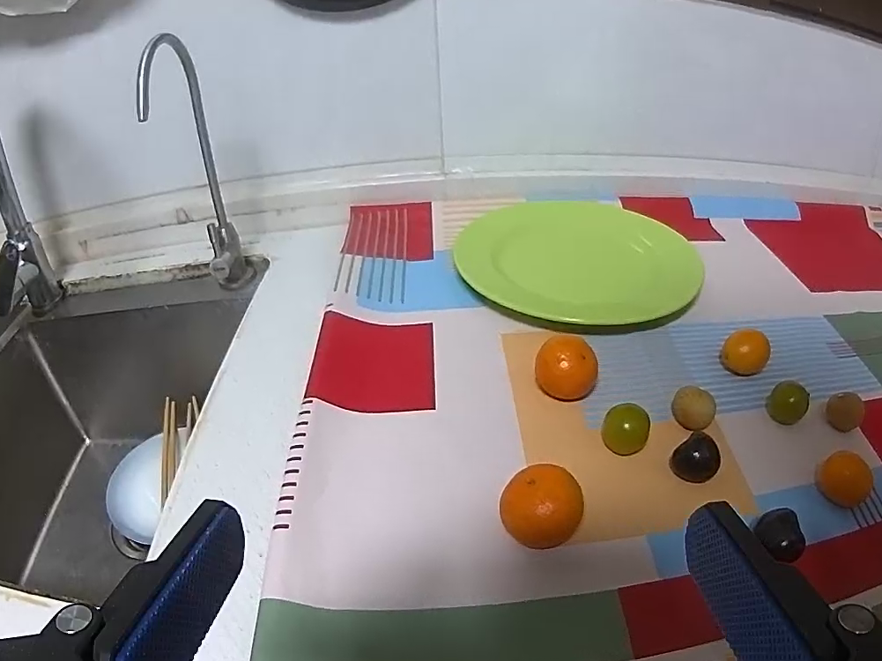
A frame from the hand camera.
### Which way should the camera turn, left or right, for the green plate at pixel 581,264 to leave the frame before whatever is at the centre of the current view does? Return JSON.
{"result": "left"}

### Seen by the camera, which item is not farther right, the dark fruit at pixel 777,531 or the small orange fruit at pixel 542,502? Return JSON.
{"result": "the small orange fruit"}

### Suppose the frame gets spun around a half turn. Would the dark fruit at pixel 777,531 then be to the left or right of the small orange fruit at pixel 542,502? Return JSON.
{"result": "left"}

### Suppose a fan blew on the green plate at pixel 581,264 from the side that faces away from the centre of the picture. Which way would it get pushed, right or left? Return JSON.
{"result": "left"}

